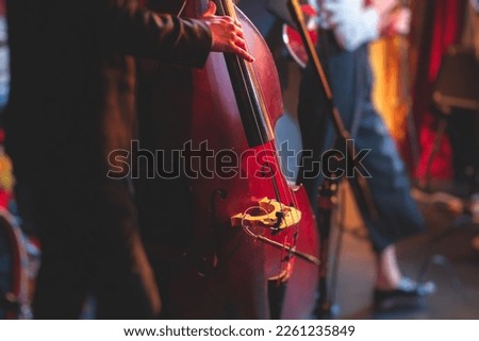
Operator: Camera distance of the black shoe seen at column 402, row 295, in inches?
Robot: 155.6 in
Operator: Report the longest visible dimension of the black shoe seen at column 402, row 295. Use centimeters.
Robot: 26.0 cm
